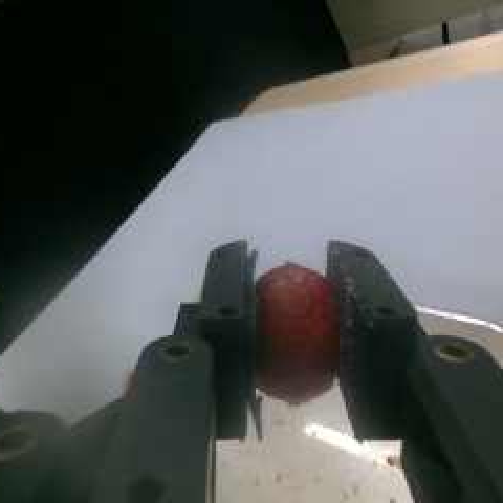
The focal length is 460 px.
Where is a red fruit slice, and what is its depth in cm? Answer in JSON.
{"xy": [292, 332], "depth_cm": 9.0}
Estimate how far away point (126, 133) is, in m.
1.097
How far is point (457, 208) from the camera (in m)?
0.266
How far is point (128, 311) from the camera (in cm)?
40.3
